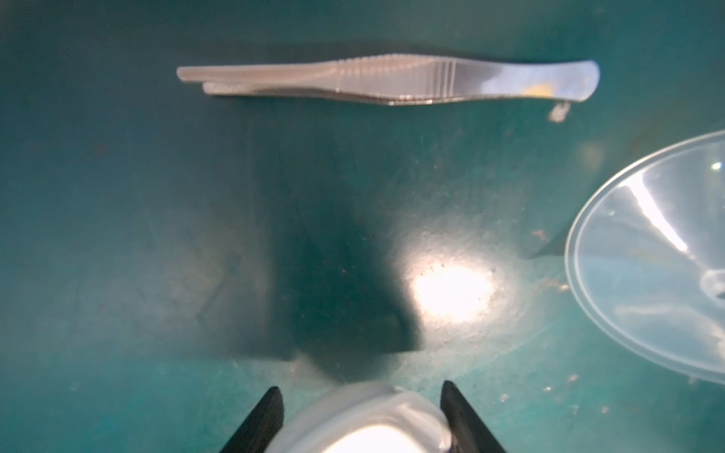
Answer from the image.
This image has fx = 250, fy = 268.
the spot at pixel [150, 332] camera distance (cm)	10.0
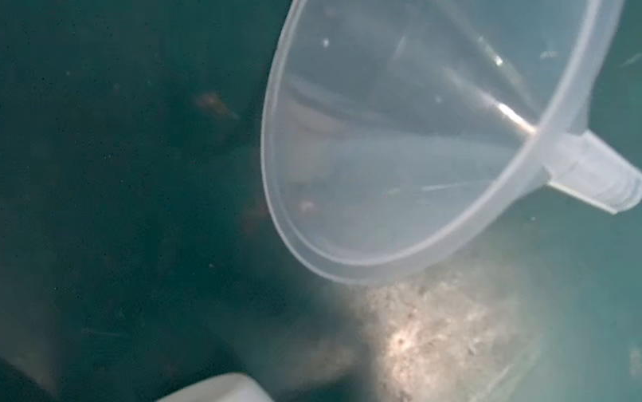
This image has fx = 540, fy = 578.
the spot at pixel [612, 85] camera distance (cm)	12.0
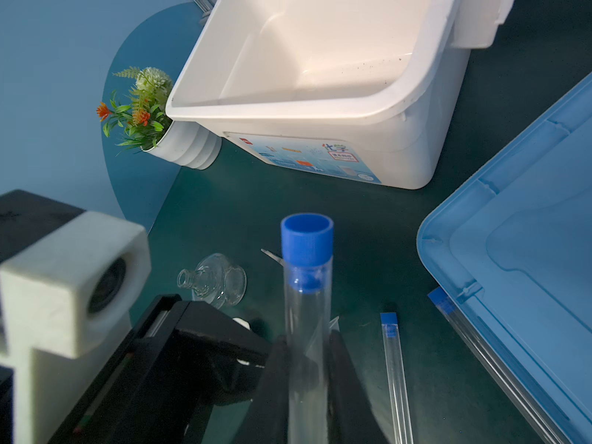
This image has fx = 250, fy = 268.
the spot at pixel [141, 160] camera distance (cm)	59.8
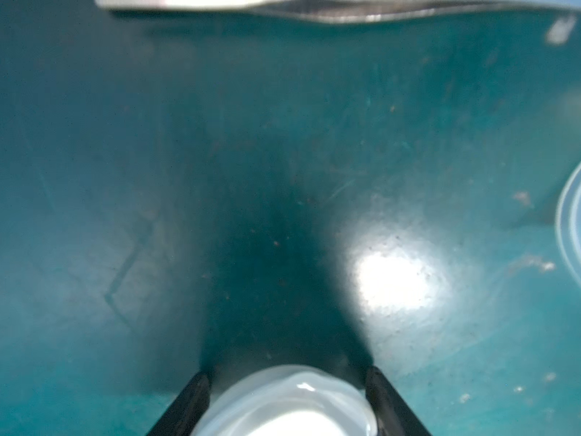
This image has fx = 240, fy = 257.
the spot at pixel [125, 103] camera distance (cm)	6.4
